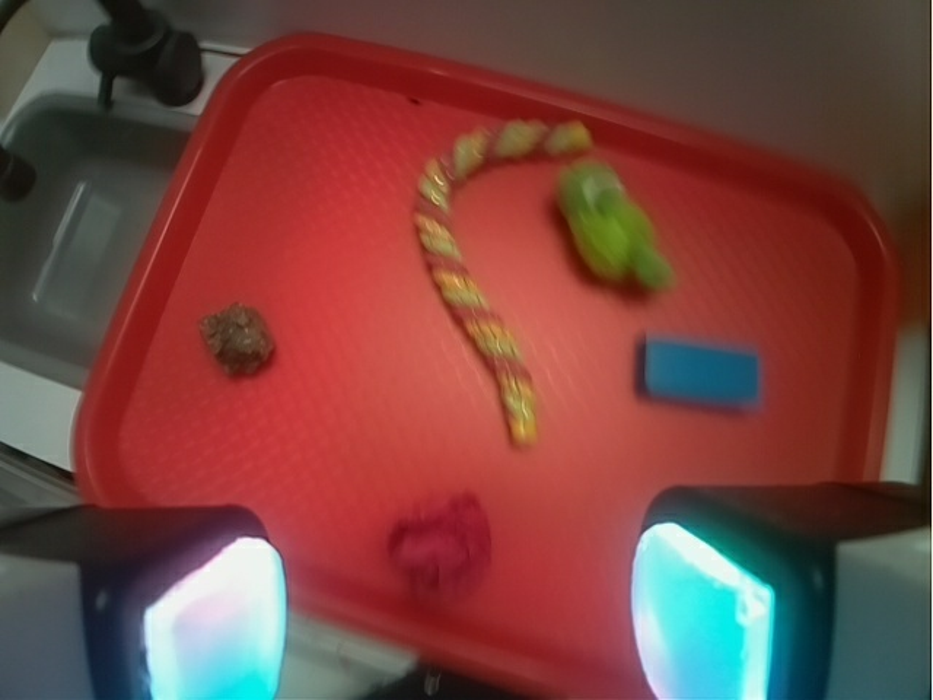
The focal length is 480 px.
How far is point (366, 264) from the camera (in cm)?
26.2
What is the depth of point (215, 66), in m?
0.291
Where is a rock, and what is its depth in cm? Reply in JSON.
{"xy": [238, 339], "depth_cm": 23.8}
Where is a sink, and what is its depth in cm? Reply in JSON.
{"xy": [67, 235], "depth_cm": 28.5}
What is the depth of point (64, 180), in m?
0.290
